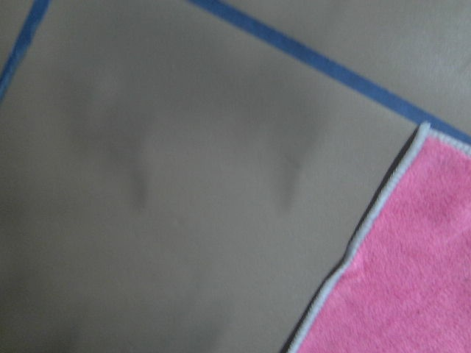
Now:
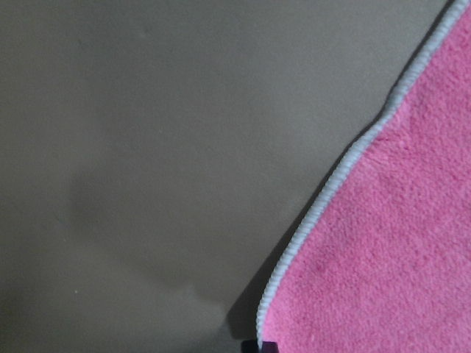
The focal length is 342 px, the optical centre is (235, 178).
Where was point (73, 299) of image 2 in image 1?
out of view
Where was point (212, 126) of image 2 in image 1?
[233, 285]
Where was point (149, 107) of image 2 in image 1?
[190, 277]
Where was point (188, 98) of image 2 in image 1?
[215, 269]
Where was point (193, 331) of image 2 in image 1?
out of view
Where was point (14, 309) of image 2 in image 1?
out of view
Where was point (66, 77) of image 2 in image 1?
[133, 264]
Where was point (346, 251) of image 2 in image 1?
out of view
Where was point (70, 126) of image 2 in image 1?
[139, 295]
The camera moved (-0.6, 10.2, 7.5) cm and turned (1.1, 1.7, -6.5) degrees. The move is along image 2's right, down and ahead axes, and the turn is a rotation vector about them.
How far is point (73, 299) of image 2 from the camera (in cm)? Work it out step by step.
In image 1: out of view, so can't triangulate
Depth ≈ 16.8 cm
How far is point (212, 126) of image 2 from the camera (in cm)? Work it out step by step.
In image 1: (233, 285)
Lens distortion: small
Without the rotation = (233, 285) rotated by (-1.1, -1.7, 6.5) degrees = (210, 291)
Shift in y = 291 − 126 = 165 px
Pixels from centre = 291 − 178 = 113 px
Depth = (focal length × move down − pixels from centre × move ahead) ÷ shift = (342 × 10.2 − 113 × 7.5) ÷ 165 = (3488.4 − 847.5) ÷ 165 = 2640.9 ÷ 165 = 16.0 cm
